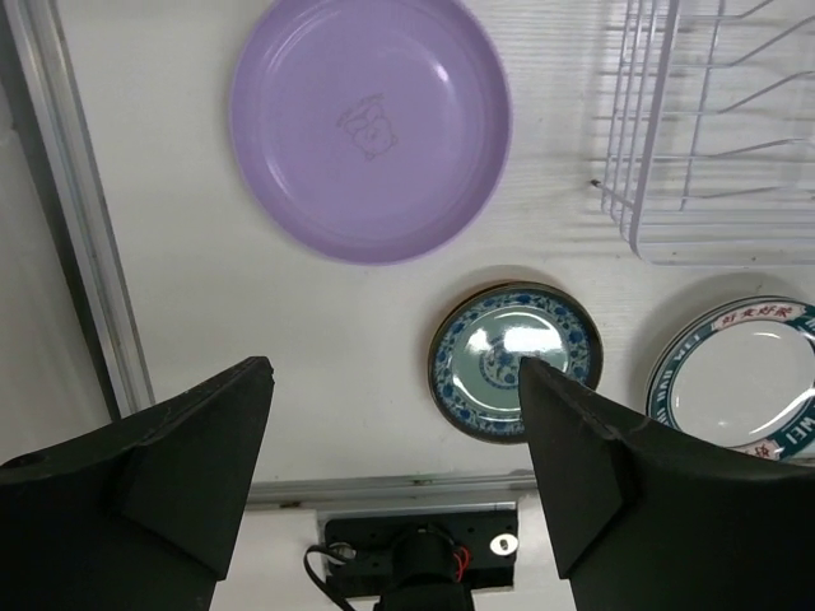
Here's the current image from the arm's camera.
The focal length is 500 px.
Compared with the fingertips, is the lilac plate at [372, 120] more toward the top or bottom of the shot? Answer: top
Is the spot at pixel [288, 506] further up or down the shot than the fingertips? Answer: down
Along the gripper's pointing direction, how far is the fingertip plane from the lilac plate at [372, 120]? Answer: 263 mm
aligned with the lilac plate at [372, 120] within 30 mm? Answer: no
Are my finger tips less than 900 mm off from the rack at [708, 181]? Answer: yes
